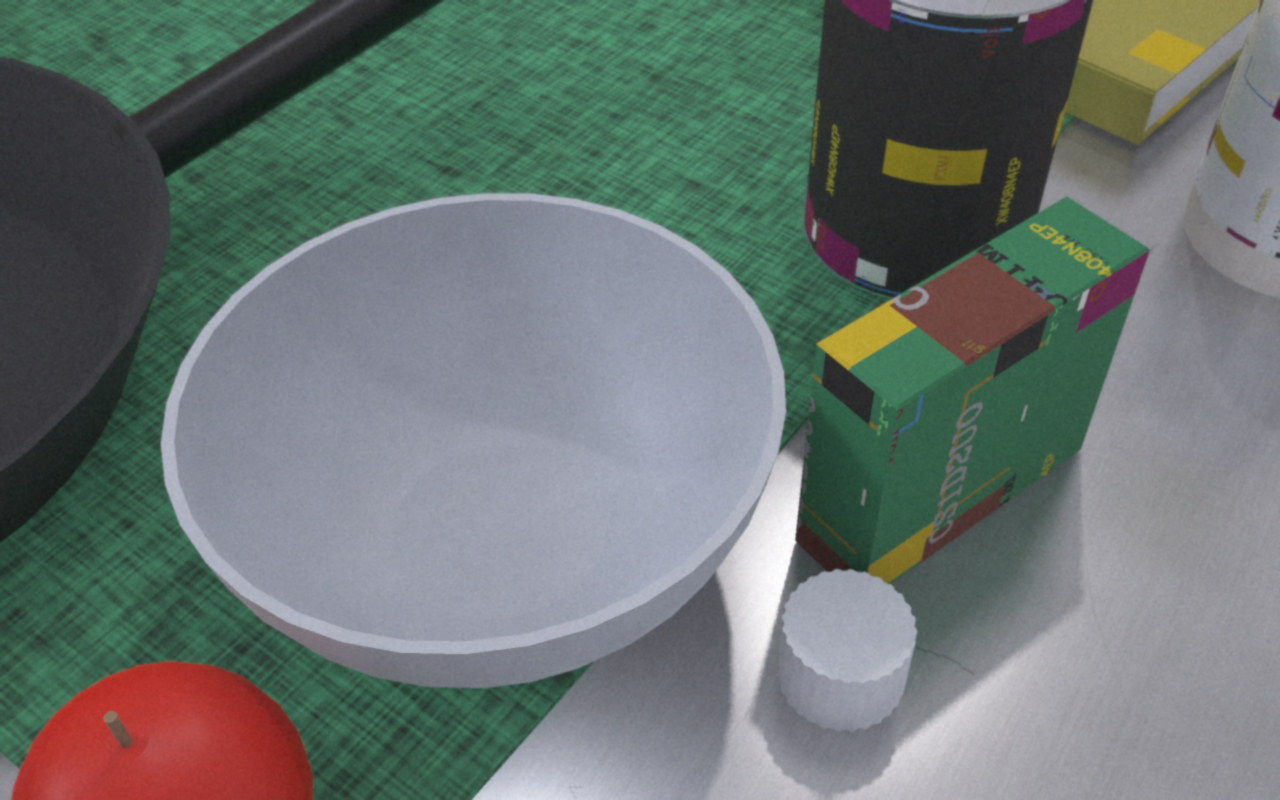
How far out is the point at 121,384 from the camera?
15.26 inches

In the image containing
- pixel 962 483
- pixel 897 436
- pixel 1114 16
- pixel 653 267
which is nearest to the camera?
pixel 897 436

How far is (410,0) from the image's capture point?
1.479ft

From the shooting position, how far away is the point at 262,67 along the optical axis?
1.419 ft

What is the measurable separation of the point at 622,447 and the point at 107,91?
0.28 meters

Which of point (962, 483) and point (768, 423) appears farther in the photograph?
point (962, 483)

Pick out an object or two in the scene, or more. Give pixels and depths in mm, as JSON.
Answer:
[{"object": "box", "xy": [962, 391], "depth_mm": 308}, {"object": "cap", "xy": [845, 649], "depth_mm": 315}]

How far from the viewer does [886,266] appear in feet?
1.35

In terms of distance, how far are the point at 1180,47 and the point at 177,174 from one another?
363 mm

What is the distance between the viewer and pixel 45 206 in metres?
0.45

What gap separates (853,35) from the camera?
1.204ft

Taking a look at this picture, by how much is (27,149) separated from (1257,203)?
40.1 centimetres

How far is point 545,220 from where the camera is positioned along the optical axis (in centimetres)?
37.1

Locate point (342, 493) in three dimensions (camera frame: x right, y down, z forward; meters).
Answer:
(-0.081, 0.026, 0.364)

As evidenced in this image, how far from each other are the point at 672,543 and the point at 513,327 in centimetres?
8.4

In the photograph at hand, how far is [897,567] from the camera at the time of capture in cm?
34.9

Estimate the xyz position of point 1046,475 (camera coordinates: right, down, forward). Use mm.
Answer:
(116, 21, 378)

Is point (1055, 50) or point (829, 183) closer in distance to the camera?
point (1055, 50)
